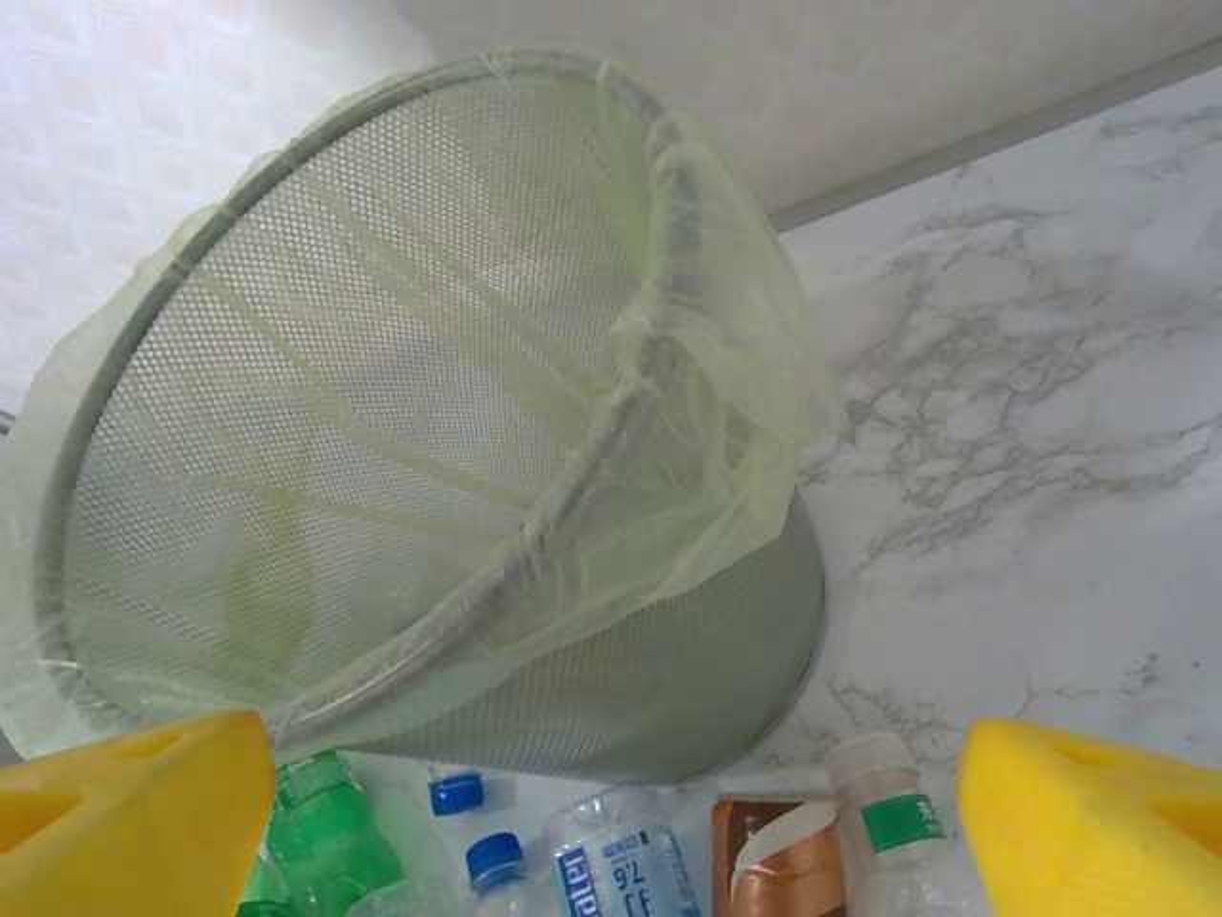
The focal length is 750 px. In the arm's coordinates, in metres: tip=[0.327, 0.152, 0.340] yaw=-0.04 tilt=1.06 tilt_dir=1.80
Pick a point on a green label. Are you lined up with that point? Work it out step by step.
Green label: pixel (902, 820)
Where the gripper would land if lowered straight down: (919, 886)
Offset right in the image ≈ -0.001 m
Offset up in the image ≈ 0.024 m
Image right, in the arm's axes = (cos(yaw), sin(yaw)) = (cos(-0.04), sin(-0.04)) = (0.999, -0.040)
Image up, in the arm's axes = (-sin(yaw), cos(yaw)) = (0.040, 0.999)
Move = offset right * image right + offset up * image up = -0.001 * (0.999, -0.040) + 0.024 * (0.040, 0.999) = (0.000, 0.024) m
New position = tip + move = (0.327, 0.152) + (0.000, 0.024) = (0.327, 0.176) m
Length of the move = sqrt(0.000^2 + 0.024^2) = 0.024 m
Lined up (within 0.02 m)? 0.024 >= 0.02, so no
